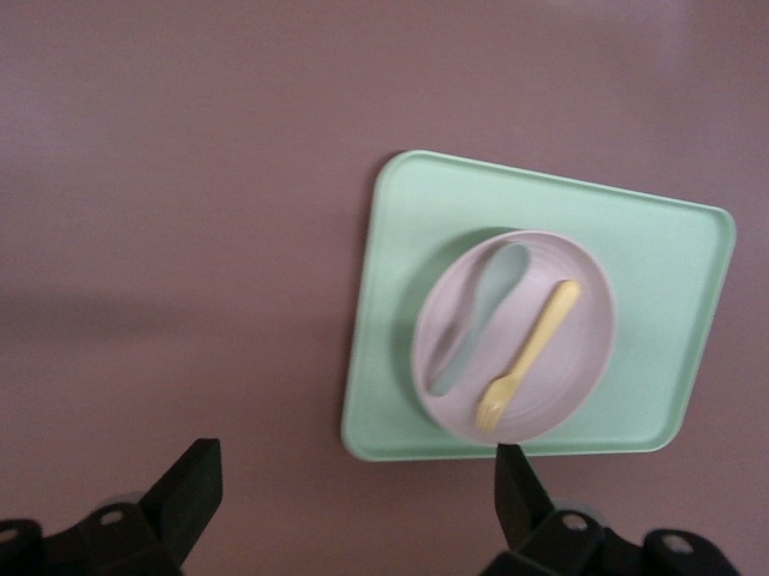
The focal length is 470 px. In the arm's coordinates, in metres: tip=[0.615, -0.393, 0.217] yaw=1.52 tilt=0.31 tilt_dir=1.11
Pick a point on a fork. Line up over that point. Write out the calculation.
Fork: at (500, 390)
Spot straight below the gripper: (297, 319)
Gap right in the image ≈ 0.173 m
Gap up in the image ≈ -0.080 m
Image right, in the arm's axes = (cos(yaw), sin(yaw)) = (cos(1.52), sin(1.52)) = (0.051, 0.999)
Image up, in the arm's axes = (-sin(yaw), cos(yaw)) = (-0.999, 0.051)
Move = gap right × image right + gap up × image up = 0.173 × (0.051, 0.999) + (-0.080) × (-0.999, 0.051) = (0.089, 0.169) m
New position = tip + move = (0.615, -0.393) + (0.089, 0.169) = (0.704, -0.224) m
Length of the move = √(0.089² + 0.169²) = 0.191 m
Lined up already (within 0.02 m)? 0.191 ≥ 0.02, so no
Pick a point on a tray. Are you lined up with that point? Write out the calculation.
Tray: at (663, 249)
Spot straight below the gripper: (297, 319)
Gap right in the image ≈ 0.357 m
Gap up in the image ≈ 0.036 m
Image right, in the arm's axes = (cos(yaw), sin(yaw)) = (cos(1.52), sin(1.52)) = (0.051, 0.999)
Image up, in the arm's axes = (-sin(yaw), cos(yaw)) = (-0.999, 0.051)
Move = gap right × image right + gap up × image up = 0.357 × (0.051, 0.999) + 0.036 × (-0.999, 0.051) = (-0.018, 0.358) m
New position = tip + move = (0.615, -0.393) + (-0.018, 0.358) = (0.597, -0.035) m
Length of the move = √((-0.018)² + 0.358²) = 0.358 m
Lined up (within 0.02 m)? 0.358 ≥ 0.02, so no
